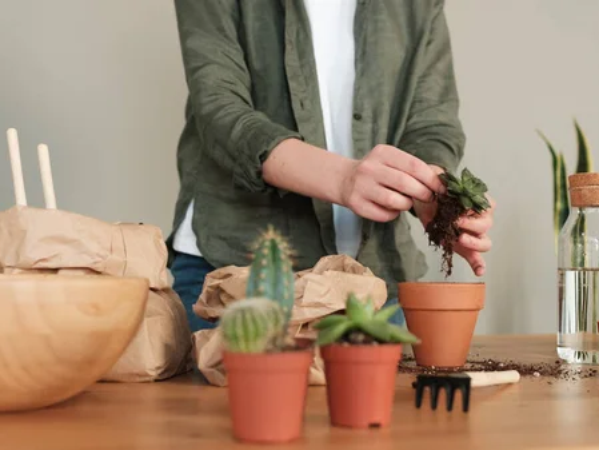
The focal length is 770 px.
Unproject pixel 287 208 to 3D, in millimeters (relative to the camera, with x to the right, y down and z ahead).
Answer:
(-20, -27, 1290)

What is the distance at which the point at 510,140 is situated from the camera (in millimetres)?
2385

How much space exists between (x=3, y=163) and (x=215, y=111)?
976 mm

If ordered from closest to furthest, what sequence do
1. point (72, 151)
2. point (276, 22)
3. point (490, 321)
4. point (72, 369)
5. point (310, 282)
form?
point (72, 369), point (310, 282), point (276, 22), point (72, 151), point (490, 321)

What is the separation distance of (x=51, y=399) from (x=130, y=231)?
294 millimetres

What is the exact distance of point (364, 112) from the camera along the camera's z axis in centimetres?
129

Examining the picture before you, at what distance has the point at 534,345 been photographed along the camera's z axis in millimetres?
1313

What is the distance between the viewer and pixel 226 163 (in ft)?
3.74

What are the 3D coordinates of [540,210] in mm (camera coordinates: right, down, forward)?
(746, -45, 2424)

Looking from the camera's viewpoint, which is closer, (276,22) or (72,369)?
(72,369)

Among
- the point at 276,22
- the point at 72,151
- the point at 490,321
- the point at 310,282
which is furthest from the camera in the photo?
the point at 490,321

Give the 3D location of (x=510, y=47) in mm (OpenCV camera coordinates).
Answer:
(642, -541, 2387)

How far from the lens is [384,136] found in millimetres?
1331

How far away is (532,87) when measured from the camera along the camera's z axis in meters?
2.41

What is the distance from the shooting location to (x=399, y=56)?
1.35 meters

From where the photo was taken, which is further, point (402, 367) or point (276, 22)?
point (276, 22)

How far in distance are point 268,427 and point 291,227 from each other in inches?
29.6

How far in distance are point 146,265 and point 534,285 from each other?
70.1 inches

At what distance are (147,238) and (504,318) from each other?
67.1 inches

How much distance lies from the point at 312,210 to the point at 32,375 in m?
0.72

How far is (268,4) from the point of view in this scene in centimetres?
129

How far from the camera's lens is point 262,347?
56 centimetres

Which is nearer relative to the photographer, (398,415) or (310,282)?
(398,415)
